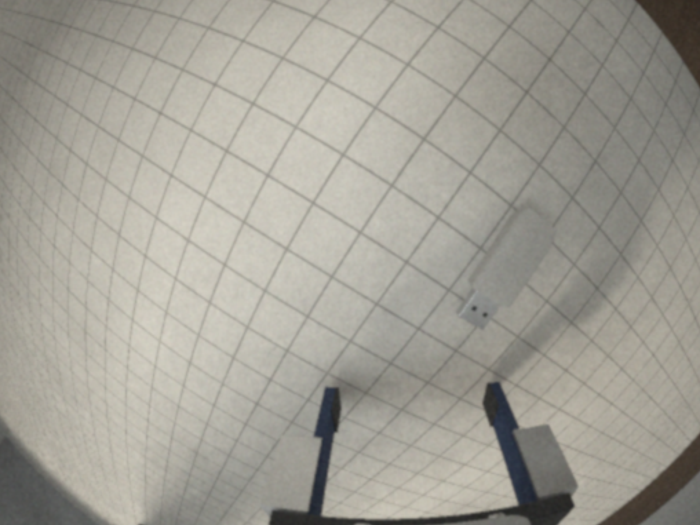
1. What's the z-distance of pixel x=328, y=135 from the camera in meters? Roughly is fine.
0.10m
2. The plug at pixel x=506, y=266 or pixel x=218, y=284, which one's closer?
the plug at pixel x=506, y=266
3. Guess how far pixel x=482, y=101 is from the lens. I need it in meters. Roughly is fine.
0.09m
4. i need the depth for pixel x=281, y=115
I need it in meters. Roughly is fine.
0.10m
